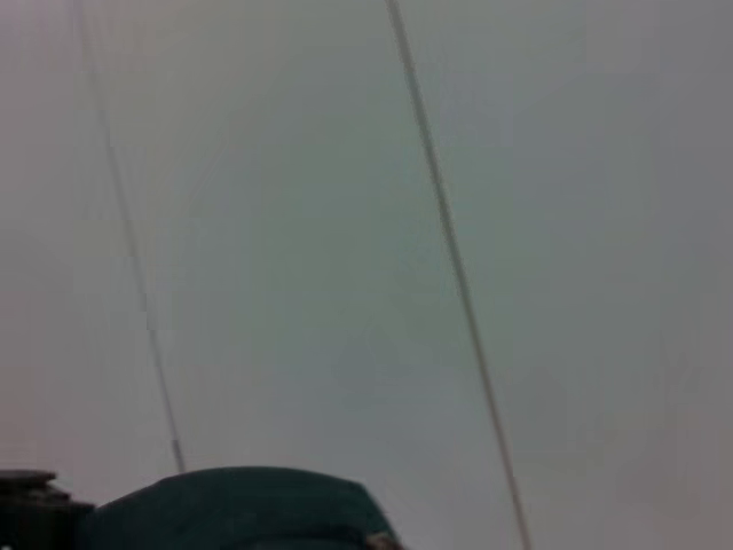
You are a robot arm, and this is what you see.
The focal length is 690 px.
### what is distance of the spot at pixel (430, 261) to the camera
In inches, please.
Around 18.7 in.

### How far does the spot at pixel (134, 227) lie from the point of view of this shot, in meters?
Roughly 0.632 m.

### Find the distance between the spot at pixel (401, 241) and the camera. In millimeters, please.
484 mm.

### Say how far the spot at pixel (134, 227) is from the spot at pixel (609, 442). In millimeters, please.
About 442 mm, straight-line.

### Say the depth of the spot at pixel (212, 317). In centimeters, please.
The depth is 59.8 cm.

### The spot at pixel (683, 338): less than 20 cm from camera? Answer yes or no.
no

